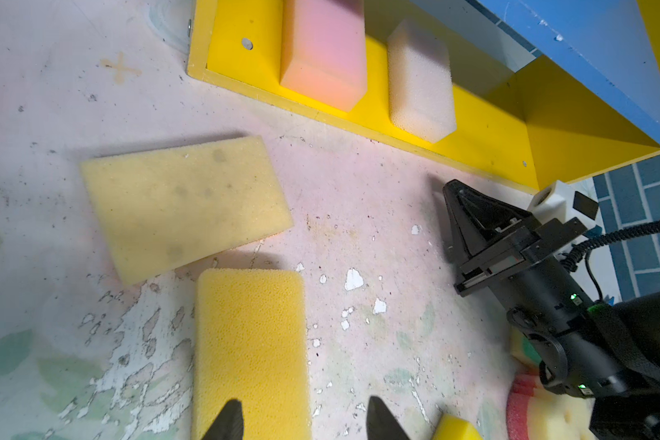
Could you tell me whether the dull yellow sponge at [183, 203] would fit into a gap 4cm wide? Return a boolean. false
How long do you think the dull yellow sponge at [183, 203] is, in centimeters? Roughly is fine. 11
